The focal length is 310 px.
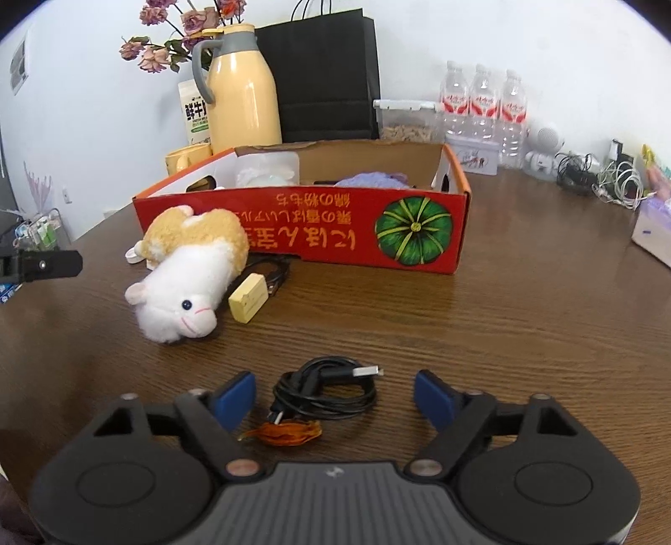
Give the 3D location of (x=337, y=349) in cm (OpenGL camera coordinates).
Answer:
(0.1, -2.9, -19.1)

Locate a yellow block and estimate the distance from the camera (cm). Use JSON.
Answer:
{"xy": [248, 299], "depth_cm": 20.9}

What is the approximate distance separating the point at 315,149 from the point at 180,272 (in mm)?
317

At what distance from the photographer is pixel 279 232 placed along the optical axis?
10.09 inches

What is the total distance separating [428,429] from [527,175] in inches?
24.20

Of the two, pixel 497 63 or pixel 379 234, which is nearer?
pixel 379 234

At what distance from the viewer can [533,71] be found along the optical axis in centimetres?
42.4

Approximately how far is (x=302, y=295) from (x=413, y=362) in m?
0.099

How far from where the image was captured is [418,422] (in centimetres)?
14.7

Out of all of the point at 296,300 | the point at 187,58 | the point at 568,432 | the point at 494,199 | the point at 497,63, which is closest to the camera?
the point at 568,432

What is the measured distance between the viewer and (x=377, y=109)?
0.502m

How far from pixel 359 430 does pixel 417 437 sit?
29 millimetres

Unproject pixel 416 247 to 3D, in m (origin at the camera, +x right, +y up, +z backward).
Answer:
(0.063, 0.043, -0.236)

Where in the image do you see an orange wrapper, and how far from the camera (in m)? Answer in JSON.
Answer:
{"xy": [285, 432], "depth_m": 0.131}

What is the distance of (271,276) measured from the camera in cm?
24.7

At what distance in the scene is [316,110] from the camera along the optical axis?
545 mm

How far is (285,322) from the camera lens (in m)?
0.213

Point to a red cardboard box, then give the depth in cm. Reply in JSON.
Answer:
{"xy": [319, 235], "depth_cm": 25.0}

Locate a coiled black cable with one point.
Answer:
(325, 392)

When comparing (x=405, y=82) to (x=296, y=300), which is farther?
(x=405, y=82)

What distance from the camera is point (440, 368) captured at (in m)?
0.173
